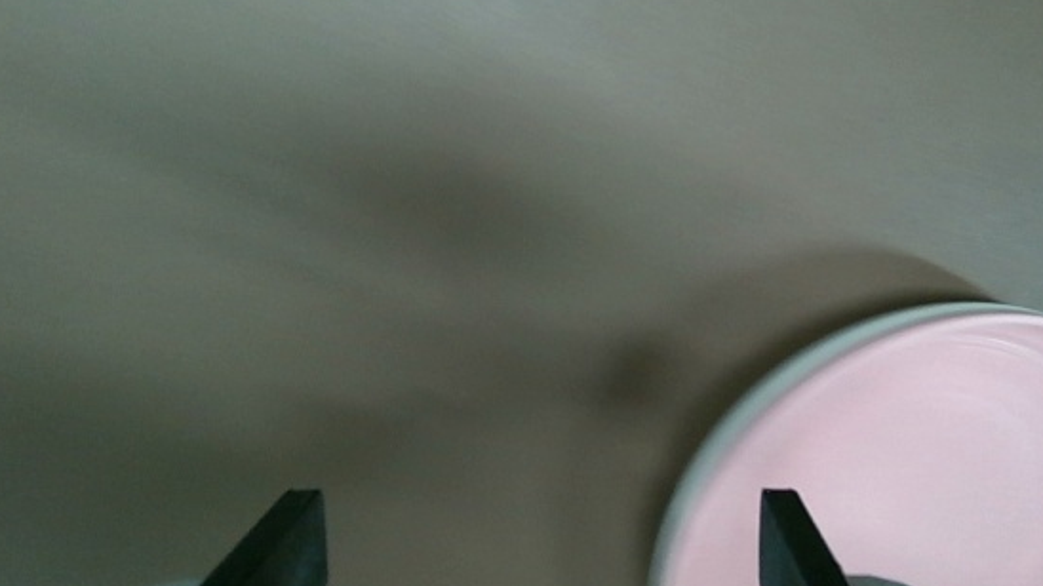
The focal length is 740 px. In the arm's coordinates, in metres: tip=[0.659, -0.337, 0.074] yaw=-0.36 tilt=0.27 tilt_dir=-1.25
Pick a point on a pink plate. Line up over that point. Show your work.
Pink plate: pixel (988, 457)
Spot straight below the gripper: (515, 347)
Error right in the image ≈ 0.175 m
Error up in the image ≈ -0.060 m
Image right, in the arm's axes = (cos(yaw), sin(yaw)) = (cos(-0.36), sin(-0.36)) = (0.936, -0.352)
Image up, in the arm's axes = (-sin(yaw), cos(yaw)) = (0.352, 0.936)
Move = error right × image right + error up × image up = 0.175 × (0.936, -0.352) + (-0.060) × (0.352, 0.936) = (0.143, -0.118) m
New position = tip + move = (0.659, -0.337) + (0.143, -0.118) = (0.802, -0.455) m
Length of the move = √(0.143² + (-0.118)²) = 0.185 m
Lined up already (within 0.02 m)? 0.185 ≥ 0.02, so no
